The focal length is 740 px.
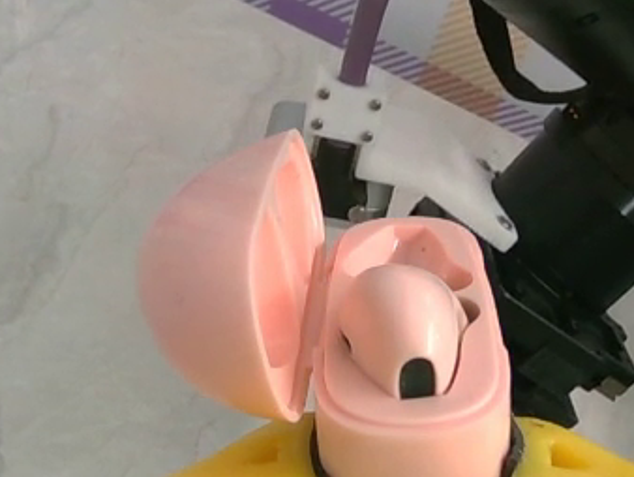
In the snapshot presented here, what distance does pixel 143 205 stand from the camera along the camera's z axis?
1.616 ft

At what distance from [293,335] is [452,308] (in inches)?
0.68

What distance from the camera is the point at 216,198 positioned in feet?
0.257

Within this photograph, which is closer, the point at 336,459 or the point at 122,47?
the point at 336,459

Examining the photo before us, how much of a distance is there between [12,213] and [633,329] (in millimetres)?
426

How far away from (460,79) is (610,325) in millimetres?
547

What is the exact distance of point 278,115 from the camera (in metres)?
0.221

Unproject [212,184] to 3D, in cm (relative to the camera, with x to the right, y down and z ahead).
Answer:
(-1.1, -0.6, 8.1)

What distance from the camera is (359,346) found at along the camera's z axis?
0.074 m

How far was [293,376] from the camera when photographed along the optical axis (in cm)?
7.9

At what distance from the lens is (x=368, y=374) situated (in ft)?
0.241

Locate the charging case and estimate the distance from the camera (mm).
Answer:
(406,461), 68 mm

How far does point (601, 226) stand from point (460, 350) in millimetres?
151

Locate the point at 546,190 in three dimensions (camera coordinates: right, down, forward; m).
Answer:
(0.070, -0.014, 0.216)

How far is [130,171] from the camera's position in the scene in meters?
0.510

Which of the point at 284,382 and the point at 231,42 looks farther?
the point at 231,42

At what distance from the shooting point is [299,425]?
3.41 inches

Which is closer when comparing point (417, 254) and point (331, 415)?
point (331, 415)
